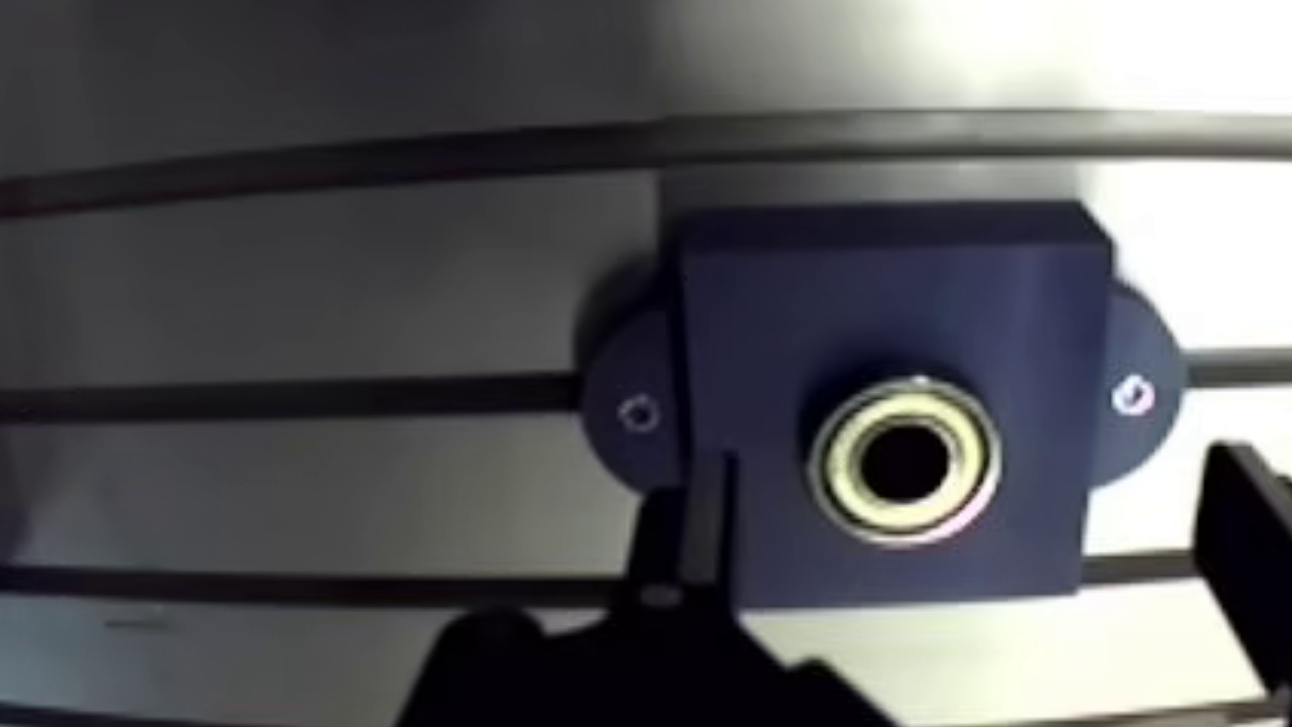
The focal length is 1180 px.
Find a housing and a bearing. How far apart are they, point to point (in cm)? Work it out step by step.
Housing: at (887, 279), depth ≈ 19.7 cm
Bearing: at (908, 459), depth ≈ 21.1 cm
Offset across the image ≈ 3.2 cm
Depth offset = 21.1 − 19.7 = 1.4 cm
Distance = √(offset across the image² + depth offset²) = √(3.2² + 1.4²) = 3.5 cm
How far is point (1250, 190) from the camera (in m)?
0.22
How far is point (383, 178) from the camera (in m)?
0.22
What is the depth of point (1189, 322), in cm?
22.8
